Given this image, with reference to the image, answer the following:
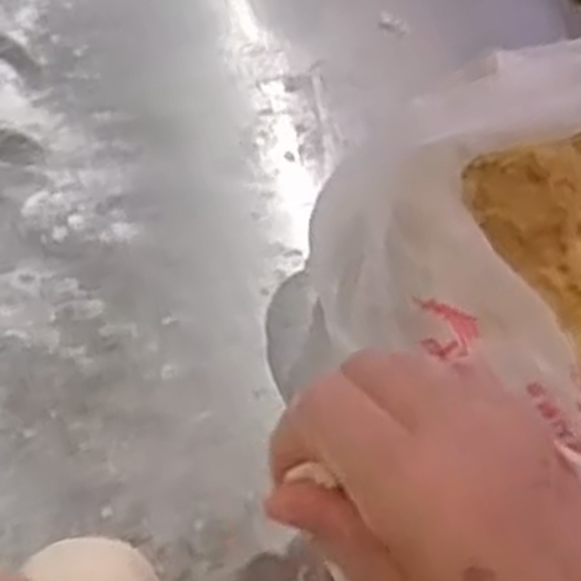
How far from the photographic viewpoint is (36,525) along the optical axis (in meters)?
0.448

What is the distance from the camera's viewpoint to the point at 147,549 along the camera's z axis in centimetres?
44.3

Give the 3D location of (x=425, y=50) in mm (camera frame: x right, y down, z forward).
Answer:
(66, -117, 544)

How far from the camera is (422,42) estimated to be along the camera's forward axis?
1.803 ft

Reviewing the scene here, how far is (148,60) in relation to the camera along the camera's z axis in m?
0.612

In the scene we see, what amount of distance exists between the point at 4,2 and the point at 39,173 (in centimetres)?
10.2

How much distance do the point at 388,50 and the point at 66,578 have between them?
29.8 centimetres

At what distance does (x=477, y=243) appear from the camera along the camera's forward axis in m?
0.449

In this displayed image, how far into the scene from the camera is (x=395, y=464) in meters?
0.315

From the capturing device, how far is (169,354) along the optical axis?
1.570 ft

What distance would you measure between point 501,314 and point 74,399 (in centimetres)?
17.6

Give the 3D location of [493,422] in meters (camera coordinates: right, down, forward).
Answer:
(0.059, 0.038, 0.334)

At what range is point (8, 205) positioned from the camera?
507mm

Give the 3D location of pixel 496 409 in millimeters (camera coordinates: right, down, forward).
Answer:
(61, 35, 338)

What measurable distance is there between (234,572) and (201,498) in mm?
30

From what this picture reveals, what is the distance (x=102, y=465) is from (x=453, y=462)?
7.30 inches

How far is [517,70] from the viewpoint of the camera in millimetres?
455
